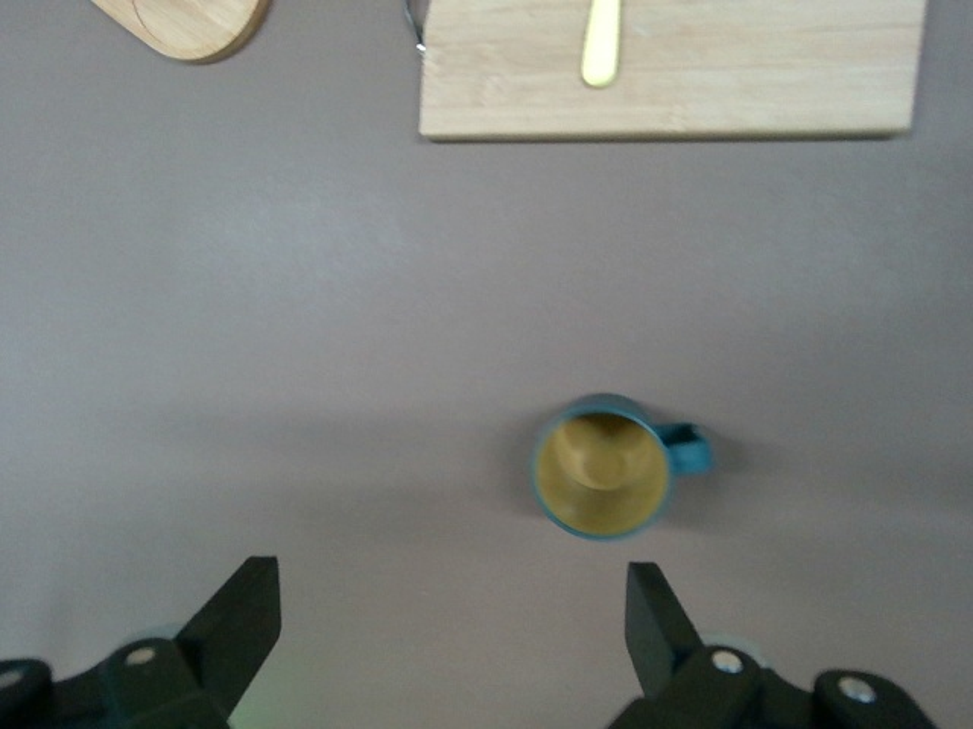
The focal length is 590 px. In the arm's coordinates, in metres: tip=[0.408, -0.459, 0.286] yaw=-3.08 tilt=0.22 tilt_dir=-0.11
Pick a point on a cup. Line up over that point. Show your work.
Cup: pixel (605, 463)
Spot straight below the gripper: (559, 434)
Gap right in the image ~ 0.035 m
Gap up in the image ~ -0.022 m
Image right, in the arm's axes = (cos(yaw), sin(yaw)) = (cos(-3.08), sin(-3.08)) = (-0.998, -0.062)
Image up, in the arm's axes = (-sin(yaw), cos(yaw)) = (0.062, -0.998)
Move = gap right * image right + gap up * image up = 0.035 * (-0.998, -0.062) + (-0.022) * (0.062, -0.998) = (-0.036, 0.020) m
New position = tip + move = (0.408, -0.459) + (-0.036, 0.020) = (0.372, -0.439) m
Distance to move = sqrt((-0.036)**2 + 0.020**2) = 0.041 m
Lined up already (within 0.02 m)? 0.041 >= 0.02, so no
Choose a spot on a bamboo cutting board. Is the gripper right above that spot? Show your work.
Bamboo cutting board: pixel (707, 67)
Spot straight below the gripper: (559, 434)
Gap right in the image ~ 0.106 m
Gap up in the image ~ 0.253 m
Image right, in the arm's axes = (cos(yaw), sin(yaw)) = (cos(-3.08), sin(-3.08)) = (-0.998, -0.062)
Image up, in the arm's axes = (-sin(yaw), cos(yaw)) = (0.062, -0.998)
Move = gap right * image right + gap up * image up = 0.106 * (-0.998, -0.062) + 0.253 * (0.062, -0.998) = (-0.090, -0.259) m
New position = tip + move = (0.408, -0.459) + (-0.090, -0.259) = (0.318, -0.718) m
Distance to move = sqrt((-0.090)**2 + (-0.259)**2) = 0.274 m
Lined up (within 0.02 m)? 0.274 >= 0.02, so no
